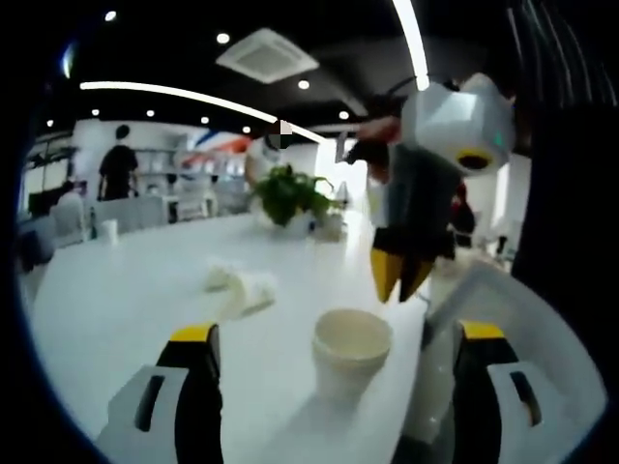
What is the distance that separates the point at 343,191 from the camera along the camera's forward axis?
248.5 cm

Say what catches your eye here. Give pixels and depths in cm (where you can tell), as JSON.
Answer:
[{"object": "upright white paper cup", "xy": [351, 348], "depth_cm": 18.4}, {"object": "white table", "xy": [126, 299]}, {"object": "chair", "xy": [527, 330]}, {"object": "person", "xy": [118, 170]}, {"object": "potted plant", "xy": [287, 192], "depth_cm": 76.3}]

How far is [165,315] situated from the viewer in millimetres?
259

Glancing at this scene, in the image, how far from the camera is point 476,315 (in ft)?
0.826

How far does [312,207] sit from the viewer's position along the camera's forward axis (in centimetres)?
84.7

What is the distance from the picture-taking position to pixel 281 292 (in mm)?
427

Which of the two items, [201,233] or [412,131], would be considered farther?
[201,233]

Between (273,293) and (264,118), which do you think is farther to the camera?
(264,118)

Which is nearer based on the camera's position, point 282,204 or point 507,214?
point 282,204

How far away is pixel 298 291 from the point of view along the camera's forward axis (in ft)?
1.447

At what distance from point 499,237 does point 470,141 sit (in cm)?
302.1

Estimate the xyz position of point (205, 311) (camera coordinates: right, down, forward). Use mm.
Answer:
(-230, 134, 307)

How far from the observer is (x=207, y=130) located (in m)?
4.052

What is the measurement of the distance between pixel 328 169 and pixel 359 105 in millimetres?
2115

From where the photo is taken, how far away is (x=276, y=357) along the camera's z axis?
0.806 ft

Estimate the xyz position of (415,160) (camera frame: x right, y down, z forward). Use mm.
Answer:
(65, -60, 144)

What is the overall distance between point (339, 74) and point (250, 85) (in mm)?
1707

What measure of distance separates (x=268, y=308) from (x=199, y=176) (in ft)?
16.697
